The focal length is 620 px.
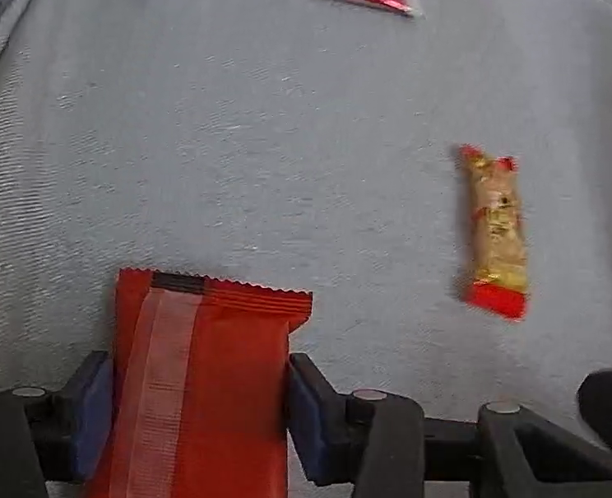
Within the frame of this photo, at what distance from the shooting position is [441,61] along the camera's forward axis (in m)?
0.27

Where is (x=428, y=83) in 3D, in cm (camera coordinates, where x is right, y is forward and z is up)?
(5.5, 25.8, 7.1)

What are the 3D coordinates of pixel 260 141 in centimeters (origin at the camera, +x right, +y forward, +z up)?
(-1.6, 21.3, 3.8)

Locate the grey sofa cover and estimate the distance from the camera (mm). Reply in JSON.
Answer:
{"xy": [221, 130], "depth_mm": 209}

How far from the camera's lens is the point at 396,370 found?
0.673ft

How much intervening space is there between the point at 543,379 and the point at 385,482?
17.7 centimetres

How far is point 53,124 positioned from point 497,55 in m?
0.21

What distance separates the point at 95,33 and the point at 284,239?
0.328ft

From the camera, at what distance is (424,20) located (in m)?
0.27

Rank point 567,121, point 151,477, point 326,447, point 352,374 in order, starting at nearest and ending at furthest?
1. point 326,447
2. point 151,477
3. point 352,374
4. point 567,121

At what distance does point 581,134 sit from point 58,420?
0.936 ft

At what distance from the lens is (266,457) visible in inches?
5.40

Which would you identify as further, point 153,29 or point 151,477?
point 153,29

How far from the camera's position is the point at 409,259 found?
8.73 inches

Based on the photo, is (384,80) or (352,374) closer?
(352,374)

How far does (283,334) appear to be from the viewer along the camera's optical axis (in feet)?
0.50

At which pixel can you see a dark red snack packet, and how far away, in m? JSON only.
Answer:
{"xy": [200, 411], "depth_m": 0.137}

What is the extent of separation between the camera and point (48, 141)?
0.18 meters

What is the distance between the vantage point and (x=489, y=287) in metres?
0.22
